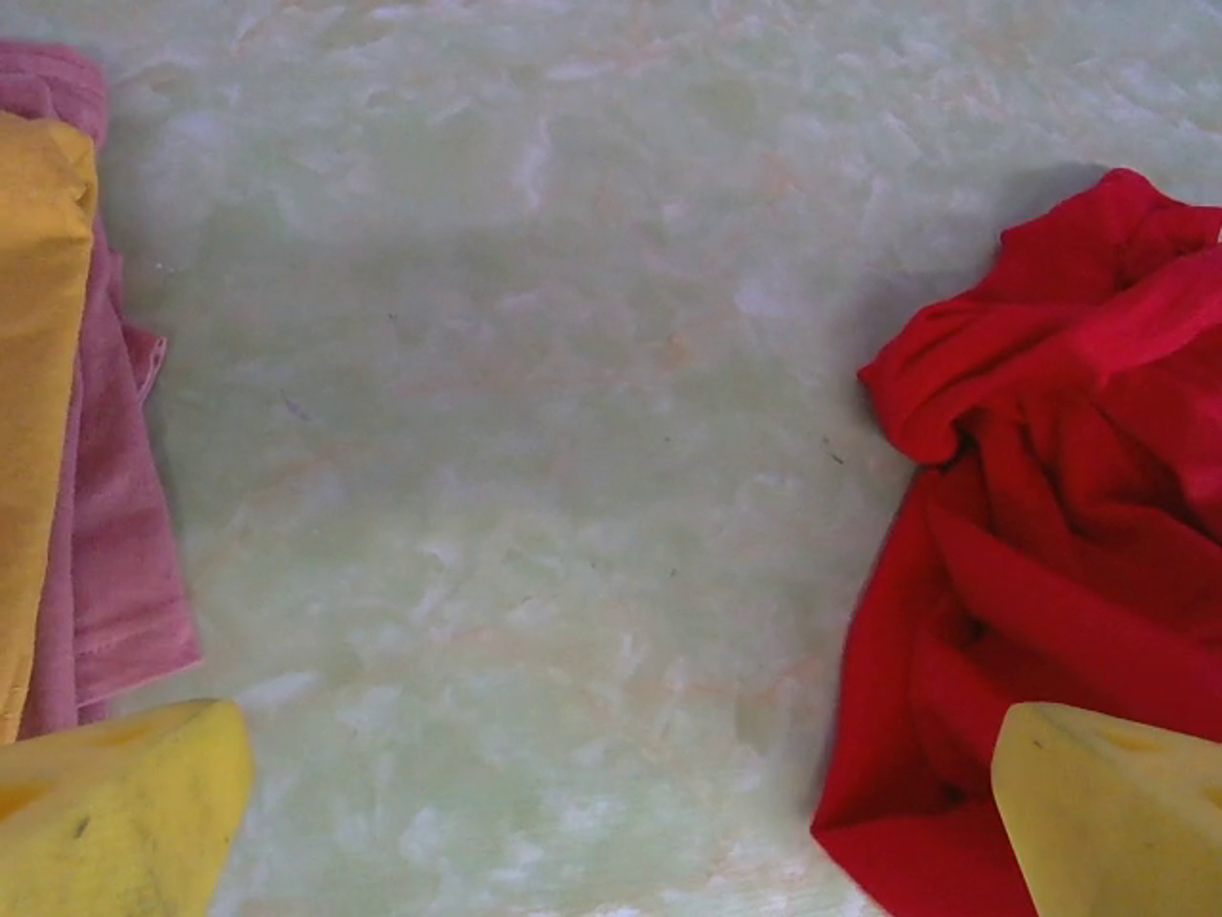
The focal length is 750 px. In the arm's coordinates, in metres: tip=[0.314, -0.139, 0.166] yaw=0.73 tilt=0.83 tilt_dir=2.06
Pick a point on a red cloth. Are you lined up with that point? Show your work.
Red cloth: pixel (1028, 583)
Spot straight below the gripper: (502, 684)
Gap right in the image: about 0.158 m
Gap up in the image: about 0.032 m
Image right, in the arm's axes = (cos(yaw), sin(yaw)) = (cos(0.73), sin(0.73)) = (0.745, 0.667)
Image up, in the arm's axes = (-sin(yaw), cos(yaw)) = (-0.667, 0.745)
Move = gap right * image right + gap up * image up = 0.158 * (0.745, 0.667) + 0.032 * (-0.667, 0.745) = (0.096, 0.129) m
Target = tip + move = (0.314, -0.139) + (0.096, 0.129) = (0.410, -0.010) m
Length of the move = sqrt(0.096^2 + 0.129^2) = 0.161 m
Lined up (within 0.02 m)? 0.161 >= 0.02, so no
